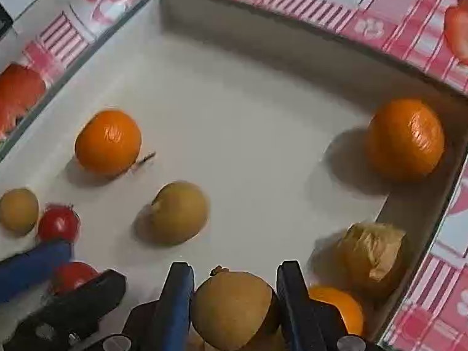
the cherry tomato near [58, 222] vs the tan round fruit near [232, 308] farther ... the cherry tomato
the orange near [106, 147] width ... 1.2 inches
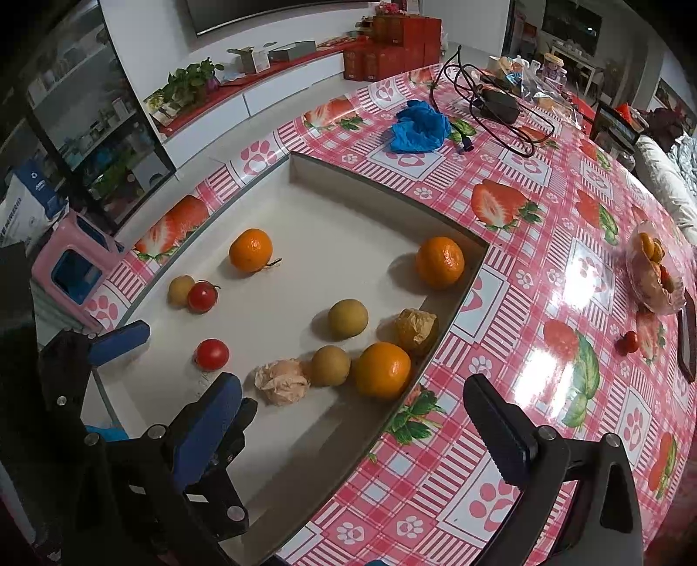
the tan round fruit near [330, 360] width ... 0.9 inches
